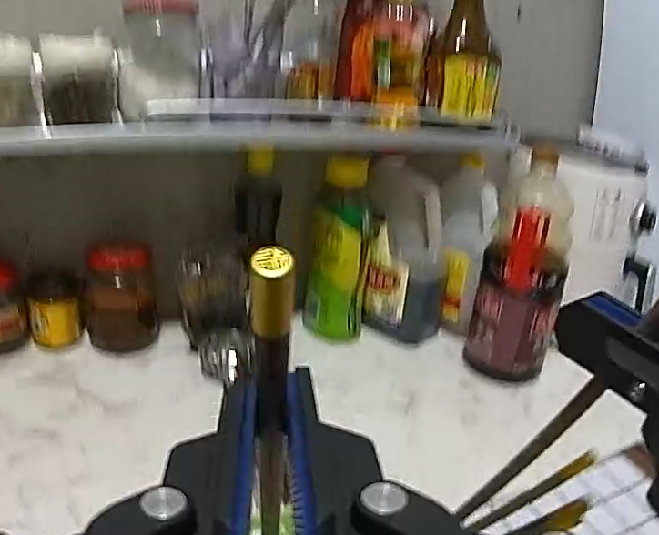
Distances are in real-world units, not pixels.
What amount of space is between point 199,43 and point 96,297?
12.71 inches

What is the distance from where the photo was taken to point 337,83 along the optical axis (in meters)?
0.675

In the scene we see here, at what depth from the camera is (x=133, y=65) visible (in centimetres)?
54.4

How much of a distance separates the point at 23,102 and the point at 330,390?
1.550 ft

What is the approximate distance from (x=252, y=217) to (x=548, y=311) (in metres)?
0.389

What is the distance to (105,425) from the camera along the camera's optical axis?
0.533 meters

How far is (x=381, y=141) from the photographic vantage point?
2.105 ft

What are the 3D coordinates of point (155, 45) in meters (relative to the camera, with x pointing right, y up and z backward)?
(-0.180, 0.237, -0.541)

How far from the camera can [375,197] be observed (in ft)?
2.418

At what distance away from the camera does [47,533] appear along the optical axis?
383mm

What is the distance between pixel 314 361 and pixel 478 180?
0.337 meters

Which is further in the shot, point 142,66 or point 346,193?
point 346,193

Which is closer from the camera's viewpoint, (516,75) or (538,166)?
(538,166)

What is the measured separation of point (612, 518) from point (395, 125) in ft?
1.635

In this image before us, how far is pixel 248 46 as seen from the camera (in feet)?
1.906

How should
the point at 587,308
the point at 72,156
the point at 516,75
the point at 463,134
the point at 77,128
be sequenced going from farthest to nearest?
the point at 516,75, the point at 463,134, the point at 72,156, the point at 77,128, the point at 587,308

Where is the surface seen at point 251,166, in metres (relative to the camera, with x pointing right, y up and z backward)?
(-0.096, 0.126, -0.691)

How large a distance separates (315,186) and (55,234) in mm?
346

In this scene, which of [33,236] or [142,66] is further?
[33,236]

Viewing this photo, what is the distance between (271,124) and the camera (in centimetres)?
59.2

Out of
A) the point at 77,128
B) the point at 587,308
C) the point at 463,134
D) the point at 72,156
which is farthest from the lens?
the point at 463,134

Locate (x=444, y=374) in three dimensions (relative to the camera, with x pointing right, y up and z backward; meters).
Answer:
(0.150, -0.137, -0.707)

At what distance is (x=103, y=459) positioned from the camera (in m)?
0.487
